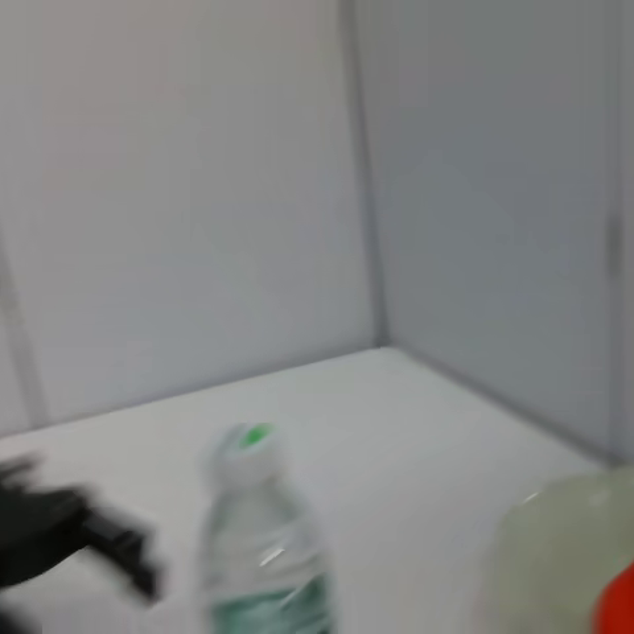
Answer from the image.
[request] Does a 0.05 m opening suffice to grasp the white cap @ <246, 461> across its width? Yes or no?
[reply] Yes
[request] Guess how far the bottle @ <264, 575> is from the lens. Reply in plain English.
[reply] The bottle @ <264, 575> sits 0.359 m from the camera.
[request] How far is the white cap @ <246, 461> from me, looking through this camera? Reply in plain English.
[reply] The z-distance from the camera to the white cap @ <246, 461> is 0.339 m.
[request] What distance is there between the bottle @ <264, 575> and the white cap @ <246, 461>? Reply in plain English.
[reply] A straight line from the bottle @ <264, 575> to the white cap @ <246, 461> would be 0.058 m long.
